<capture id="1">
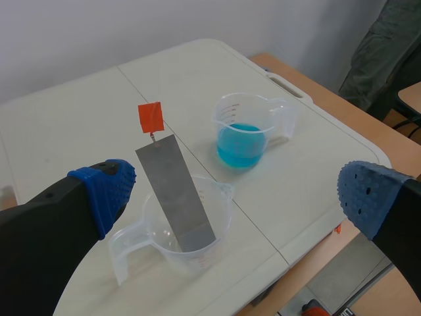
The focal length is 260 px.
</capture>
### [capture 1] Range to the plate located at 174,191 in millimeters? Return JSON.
{"result_mm": 291}

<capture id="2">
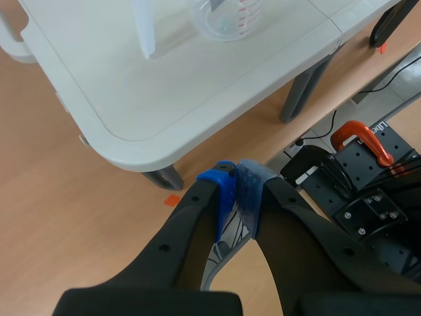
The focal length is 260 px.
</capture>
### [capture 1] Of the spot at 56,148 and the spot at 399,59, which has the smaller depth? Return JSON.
{"result": "spot at 56,148"}

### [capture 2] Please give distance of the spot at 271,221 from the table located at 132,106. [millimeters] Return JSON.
{"result_mm": 198}

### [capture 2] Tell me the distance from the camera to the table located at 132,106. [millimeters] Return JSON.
{"result_mm": 250}

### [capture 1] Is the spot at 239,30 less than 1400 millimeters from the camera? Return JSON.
{"result": true}

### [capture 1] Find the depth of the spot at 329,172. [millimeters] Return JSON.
{"result_mm": 409}

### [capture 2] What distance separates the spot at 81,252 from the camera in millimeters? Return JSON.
{"result_mm": 438}

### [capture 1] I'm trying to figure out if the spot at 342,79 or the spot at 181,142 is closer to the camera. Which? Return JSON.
{"result": "spot at 181,142"}

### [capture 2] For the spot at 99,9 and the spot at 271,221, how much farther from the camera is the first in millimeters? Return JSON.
{"result_mm": 185}

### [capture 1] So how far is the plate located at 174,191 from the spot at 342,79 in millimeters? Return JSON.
{"result_mm": 1700}

